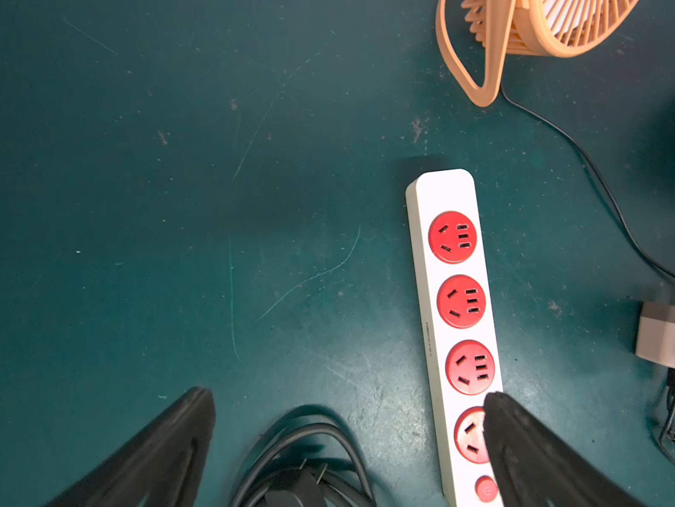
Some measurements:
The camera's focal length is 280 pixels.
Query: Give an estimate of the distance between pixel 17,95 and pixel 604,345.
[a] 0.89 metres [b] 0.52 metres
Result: b
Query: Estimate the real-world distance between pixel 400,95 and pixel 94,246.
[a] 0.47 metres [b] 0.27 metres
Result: b
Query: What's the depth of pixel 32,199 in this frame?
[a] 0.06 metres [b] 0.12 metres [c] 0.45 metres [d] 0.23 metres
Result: d
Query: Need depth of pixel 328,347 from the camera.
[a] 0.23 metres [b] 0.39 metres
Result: a
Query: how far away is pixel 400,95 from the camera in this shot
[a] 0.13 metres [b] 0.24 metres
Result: b
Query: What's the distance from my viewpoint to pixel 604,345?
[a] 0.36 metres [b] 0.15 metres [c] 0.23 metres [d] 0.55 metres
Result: c
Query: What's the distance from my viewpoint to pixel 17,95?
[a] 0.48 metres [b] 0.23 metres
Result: b
